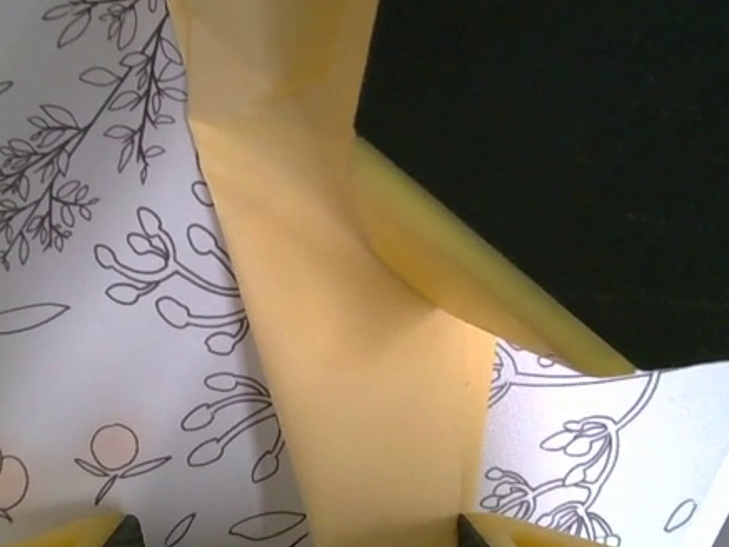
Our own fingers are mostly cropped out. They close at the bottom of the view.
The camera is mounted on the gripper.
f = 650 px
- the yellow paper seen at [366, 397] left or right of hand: right
